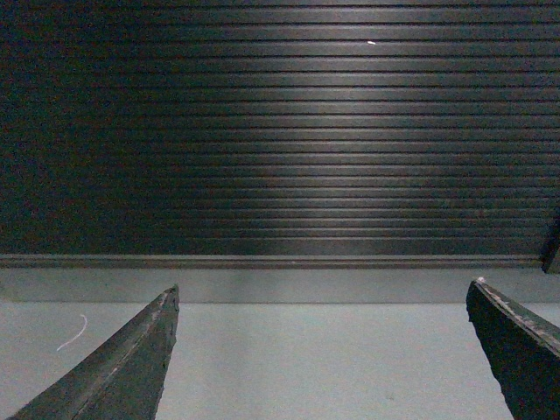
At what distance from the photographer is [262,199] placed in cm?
68.7

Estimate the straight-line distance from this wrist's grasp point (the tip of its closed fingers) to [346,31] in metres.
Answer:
0.545

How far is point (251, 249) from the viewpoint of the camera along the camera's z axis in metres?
0.740

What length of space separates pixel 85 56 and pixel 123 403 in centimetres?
62.9

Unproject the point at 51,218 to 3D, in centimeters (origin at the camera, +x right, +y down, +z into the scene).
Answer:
(-47.1, 0.2, 69.9)

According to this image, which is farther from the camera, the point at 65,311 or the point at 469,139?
the point at 65,311

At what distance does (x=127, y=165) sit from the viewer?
648 millimetres

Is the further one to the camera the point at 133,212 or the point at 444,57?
the point at 133,212

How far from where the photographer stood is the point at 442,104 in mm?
598

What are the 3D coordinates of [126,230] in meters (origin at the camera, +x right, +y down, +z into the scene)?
(-0.329, 0.027, 0.716)

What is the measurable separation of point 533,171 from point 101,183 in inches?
31.48

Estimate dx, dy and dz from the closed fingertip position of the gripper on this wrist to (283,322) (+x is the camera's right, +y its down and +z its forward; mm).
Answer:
(-20, 202, 655)

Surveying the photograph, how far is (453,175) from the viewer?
66.1cm

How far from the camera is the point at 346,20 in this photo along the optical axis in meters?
0.536

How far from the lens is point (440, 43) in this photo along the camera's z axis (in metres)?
0.551

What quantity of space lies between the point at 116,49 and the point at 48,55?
10.8 cm

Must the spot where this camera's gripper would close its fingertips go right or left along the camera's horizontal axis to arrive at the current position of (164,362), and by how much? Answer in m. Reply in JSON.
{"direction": "left", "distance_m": 0.040}

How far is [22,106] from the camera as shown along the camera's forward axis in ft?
1.939

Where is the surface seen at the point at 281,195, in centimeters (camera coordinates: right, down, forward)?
(-1.4, -4.2, 68.3)

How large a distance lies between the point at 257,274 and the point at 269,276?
0.025m

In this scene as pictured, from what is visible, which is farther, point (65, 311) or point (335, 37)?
point (65, 311)

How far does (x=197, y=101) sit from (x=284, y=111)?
0.148 metres

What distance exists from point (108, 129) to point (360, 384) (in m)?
0.655

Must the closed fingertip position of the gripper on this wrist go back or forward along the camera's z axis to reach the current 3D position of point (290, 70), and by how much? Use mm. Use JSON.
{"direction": "forward", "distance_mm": 470}

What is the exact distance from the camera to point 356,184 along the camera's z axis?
0.670 meters
